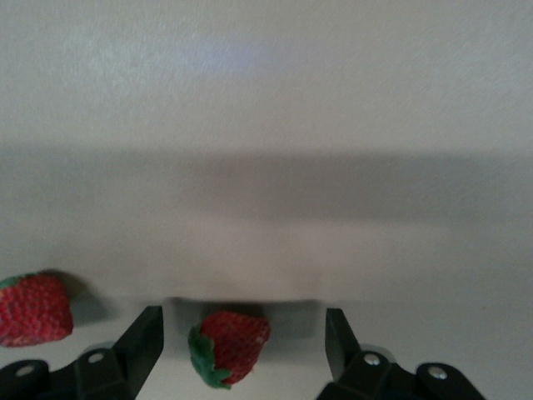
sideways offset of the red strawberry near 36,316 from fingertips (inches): 4 to the left
